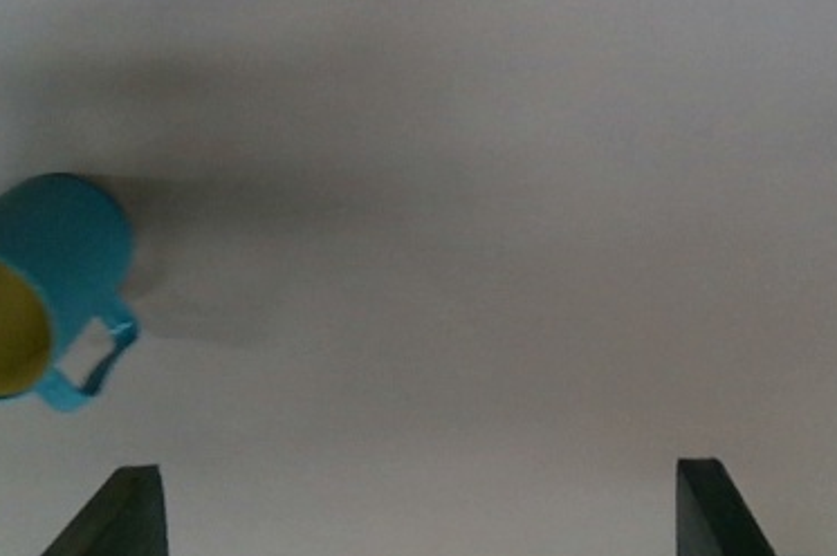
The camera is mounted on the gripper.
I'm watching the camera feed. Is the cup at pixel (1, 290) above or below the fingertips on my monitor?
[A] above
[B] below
A
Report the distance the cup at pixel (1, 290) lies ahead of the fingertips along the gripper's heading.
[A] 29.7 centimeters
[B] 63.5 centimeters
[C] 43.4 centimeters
A
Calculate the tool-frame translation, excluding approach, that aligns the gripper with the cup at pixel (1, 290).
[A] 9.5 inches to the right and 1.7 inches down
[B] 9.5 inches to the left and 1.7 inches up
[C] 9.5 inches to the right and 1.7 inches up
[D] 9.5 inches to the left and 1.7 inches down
D
